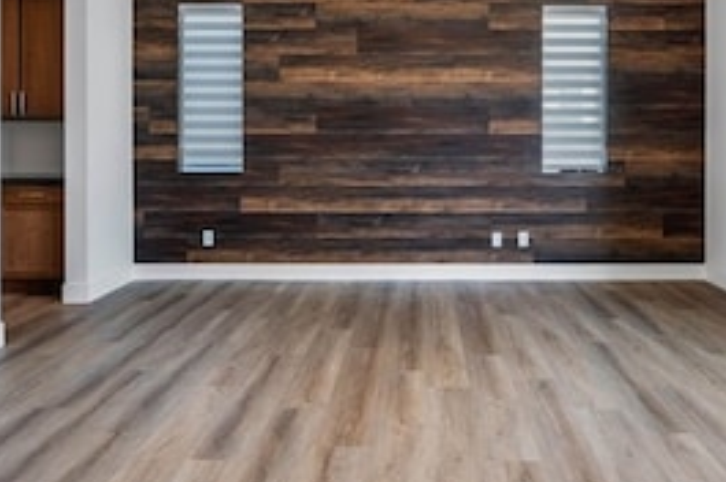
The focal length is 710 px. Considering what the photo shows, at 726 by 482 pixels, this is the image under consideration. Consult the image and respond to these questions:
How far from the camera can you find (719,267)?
211 inches

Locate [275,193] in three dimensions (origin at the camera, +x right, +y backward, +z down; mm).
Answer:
(-674, -6042, -438)

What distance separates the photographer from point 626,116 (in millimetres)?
5532

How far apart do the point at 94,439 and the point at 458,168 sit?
3.52 meters

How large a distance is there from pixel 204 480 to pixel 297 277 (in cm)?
348

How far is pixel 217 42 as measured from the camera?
5943mm

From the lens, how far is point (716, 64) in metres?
5.18

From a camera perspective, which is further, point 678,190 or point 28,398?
point 678,190

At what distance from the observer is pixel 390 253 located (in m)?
5.99

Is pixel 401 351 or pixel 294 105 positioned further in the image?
pixel 294 105

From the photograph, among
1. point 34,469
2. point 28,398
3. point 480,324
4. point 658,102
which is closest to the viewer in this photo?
point 34,469

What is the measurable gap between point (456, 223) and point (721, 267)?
2.15 metres

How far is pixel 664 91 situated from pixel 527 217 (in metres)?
1.55

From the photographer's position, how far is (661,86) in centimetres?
545

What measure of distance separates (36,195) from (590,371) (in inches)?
171

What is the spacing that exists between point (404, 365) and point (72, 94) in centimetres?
333

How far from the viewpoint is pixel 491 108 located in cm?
567

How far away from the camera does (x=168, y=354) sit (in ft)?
13.9

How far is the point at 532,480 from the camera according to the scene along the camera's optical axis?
2.52 metres

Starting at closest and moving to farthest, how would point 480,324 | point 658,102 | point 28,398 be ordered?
point 28,398
point 480,324
point 658,102

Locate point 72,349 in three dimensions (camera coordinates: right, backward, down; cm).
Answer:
(-159, -443, 56)

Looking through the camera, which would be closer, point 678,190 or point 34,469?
point 34,469

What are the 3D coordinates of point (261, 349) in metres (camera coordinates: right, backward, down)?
(-0.53, -4.27, 0.57)
